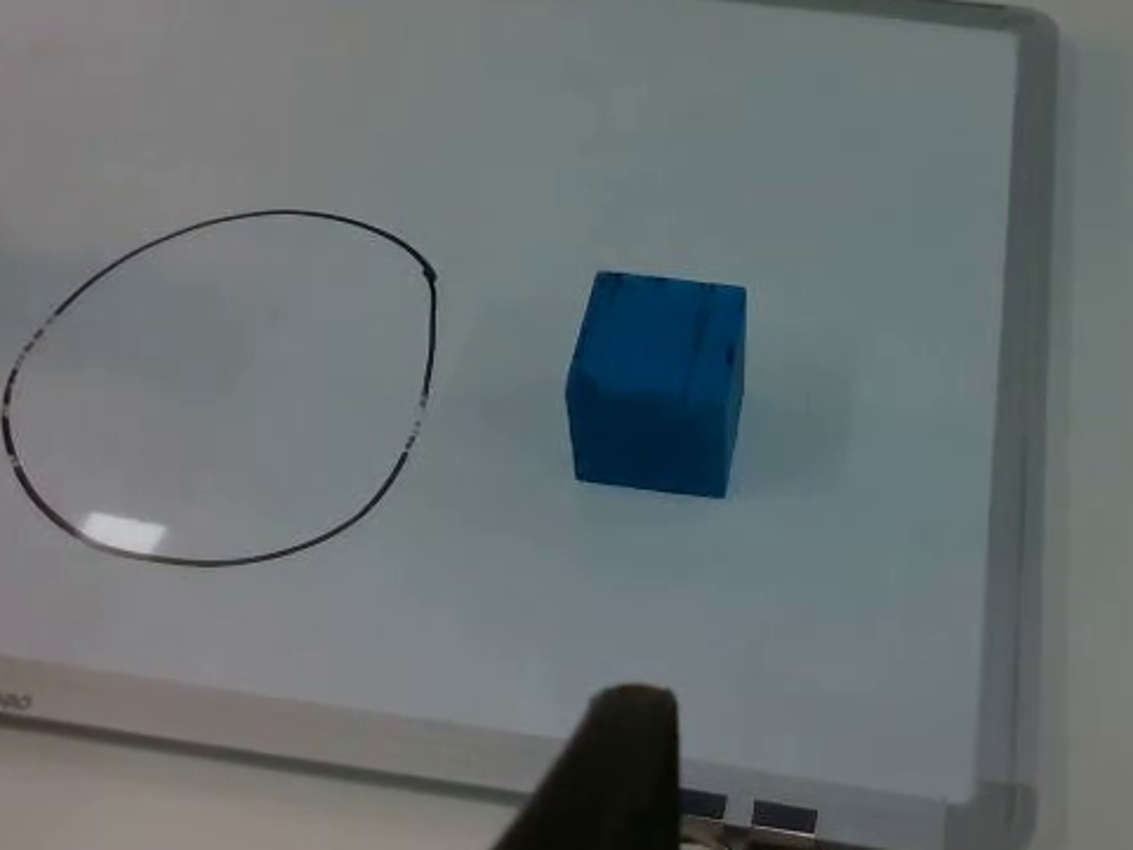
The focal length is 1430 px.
Query: Estimate the blue cube at (660, 382)'s real width, not how big it looks in the image.
A. 31 mm
B. 53 mm
C. 89 mm
Result: B. 53 mm
Query: Estimate depth: the blue cube at (660, 382).
A. 775 mm
B. 1387 mm
C. 434 mm
D. 2481 mm
Result: C. 434 mm
Query: Distance of the blue cube at (660, 382) relative to the circle at (227, 387)?
A. 167 mm
B. 353 mm
C. 79 mm
D. 748 mm
Result: A. 167 mm
